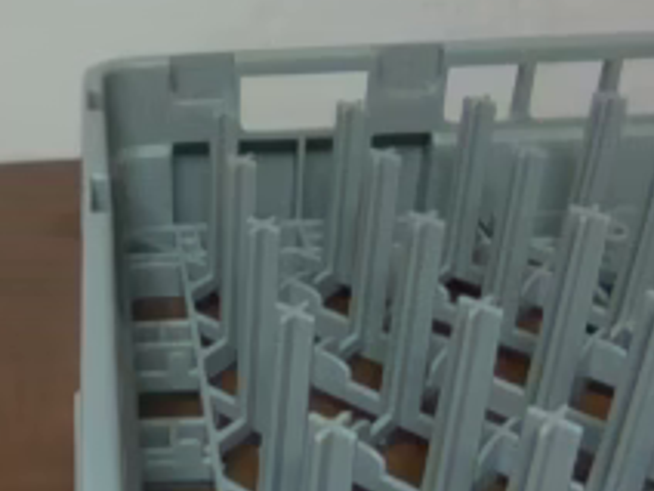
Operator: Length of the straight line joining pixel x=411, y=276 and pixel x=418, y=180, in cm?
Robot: The distance is about 12.3 centimetres.
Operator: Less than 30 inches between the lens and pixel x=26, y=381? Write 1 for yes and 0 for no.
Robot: 1
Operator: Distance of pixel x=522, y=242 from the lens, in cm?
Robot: 43.7 centimetres, roughly.
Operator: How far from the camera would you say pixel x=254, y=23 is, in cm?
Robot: Looks like 59.9 centimetres.
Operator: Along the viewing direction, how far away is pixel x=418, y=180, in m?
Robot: Somewhere near 0.488 metres.
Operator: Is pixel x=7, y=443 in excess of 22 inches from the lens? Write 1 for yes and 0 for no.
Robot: 0
